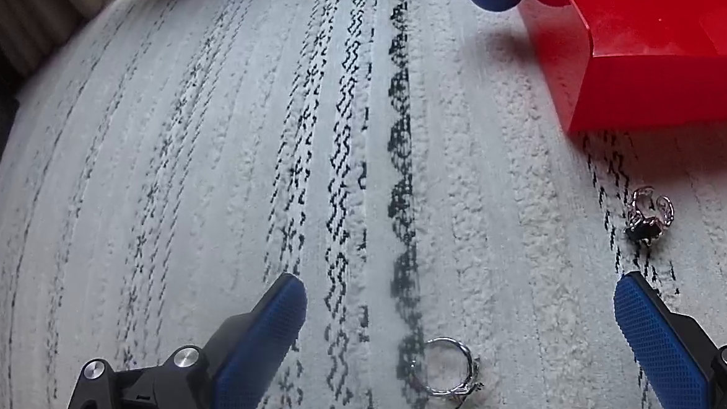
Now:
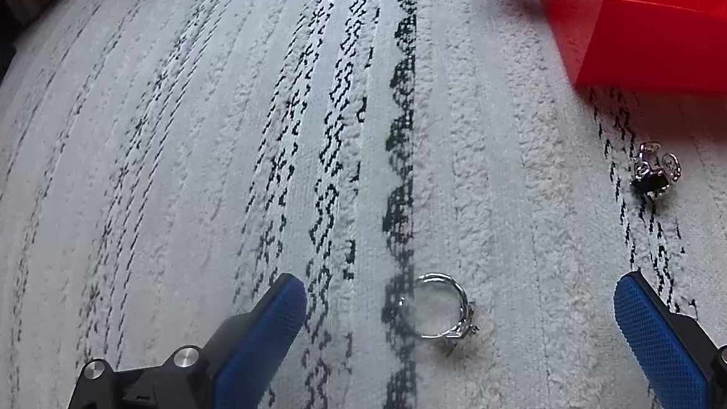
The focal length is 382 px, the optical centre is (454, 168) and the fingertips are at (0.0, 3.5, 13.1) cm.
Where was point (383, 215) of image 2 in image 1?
[390, 280]
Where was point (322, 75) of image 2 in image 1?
[322, 140]
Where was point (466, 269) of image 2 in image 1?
[470, 328]
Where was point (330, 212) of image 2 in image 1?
[342, 280]
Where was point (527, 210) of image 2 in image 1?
[526, 267]
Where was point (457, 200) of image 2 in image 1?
[459, 262]
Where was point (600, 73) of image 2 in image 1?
[592, 121]
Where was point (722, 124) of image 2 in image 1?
[717, 155]
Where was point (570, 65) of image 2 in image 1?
[562, 112]
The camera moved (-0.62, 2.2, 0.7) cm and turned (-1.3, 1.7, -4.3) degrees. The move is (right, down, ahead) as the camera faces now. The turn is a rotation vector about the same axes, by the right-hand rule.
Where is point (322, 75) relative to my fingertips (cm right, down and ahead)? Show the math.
Match in image 1: (322, 140)
Lens distortion: too large to triangulate
Depth by eye ≈ 17.5 cm
Right of the camera ≈ -6.5 cm
Down from the camera ≈ -4.5 cm
From the fingertips = (right, down, depth) - fingertips = (-6.5, -4.5, 17.5) - (0.0, 3.5, 13.1) = (-6.5, -8.0, 4.4) cm
Would closing now pinch that exact spot? no
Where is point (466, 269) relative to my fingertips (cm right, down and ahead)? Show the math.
Match in image 1: (470, 328)
Lens distortion: too large to triangulate
Depth by eye ≈ 12.9 cm
Right of the camera = (x - centre x) · depth / focal length = (466 - 454) · 12.9 / 382 = 0.4 cm
Down from the camera = (y - centre y) · depth / focal length = (269 - 168) · 12.9 / 382 = 3.4 cm
From the fingertips = (right, down, depth) - fingertips = (0.4, 3.4, 12.9) - (0.0, 3.5, 13.1) = (0.4, -0.1, -0.2) cm
Would closing now pinch that exact spot? yes
